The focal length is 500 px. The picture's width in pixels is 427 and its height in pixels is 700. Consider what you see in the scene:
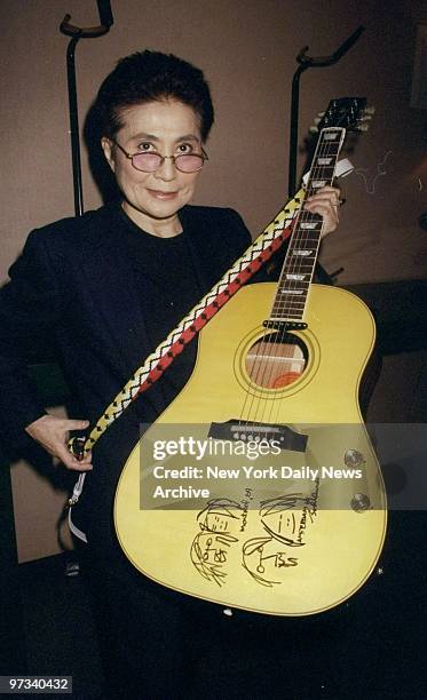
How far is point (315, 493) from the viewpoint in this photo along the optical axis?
3.10 feet

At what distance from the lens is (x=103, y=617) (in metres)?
1.34

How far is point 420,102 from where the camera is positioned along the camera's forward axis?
271 centimetres

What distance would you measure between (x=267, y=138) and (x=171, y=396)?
149 cm

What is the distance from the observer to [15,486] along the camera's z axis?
2104 mm

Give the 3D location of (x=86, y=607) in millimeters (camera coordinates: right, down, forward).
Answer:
(-527, 1071, 2074)

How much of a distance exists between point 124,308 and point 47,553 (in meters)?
1.49

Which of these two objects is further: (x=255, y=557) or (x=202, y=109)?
(x=202, y=109)

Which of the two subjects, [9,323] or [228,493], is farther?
[9,323]

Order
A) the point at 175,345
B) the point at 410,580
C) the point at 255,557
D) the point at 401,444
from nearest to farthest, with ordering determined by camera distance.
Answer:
the point at 255,557
the point at 175,345
the point at 410,580
the point at 401,444

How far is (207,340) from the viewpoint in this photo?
48.2 inches

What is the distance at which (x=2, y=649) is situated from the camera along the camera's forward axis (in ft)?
4.85

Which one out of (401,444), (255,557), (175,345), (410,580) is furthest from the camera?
(401,444)

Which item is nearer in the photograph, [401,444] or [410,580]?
[410,580]

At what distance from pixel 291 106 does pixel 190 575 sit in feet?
6.95

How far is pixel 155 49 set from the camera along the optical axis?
1919mm

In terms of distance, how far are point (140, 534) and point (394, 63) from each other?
2661mm

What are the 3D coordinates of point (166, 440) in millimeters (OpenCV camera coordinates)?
(-100, 195, 1068)

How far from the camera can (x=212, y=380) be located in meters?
1.14

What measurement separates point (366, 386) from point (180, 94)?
0.84 m

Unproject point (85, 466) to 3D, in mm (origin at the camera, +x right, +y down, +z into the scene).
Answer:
(-326, 295, 1270)

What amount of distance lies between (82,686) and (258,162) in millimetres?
2181

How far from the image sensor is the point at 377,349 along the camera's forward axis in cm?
116
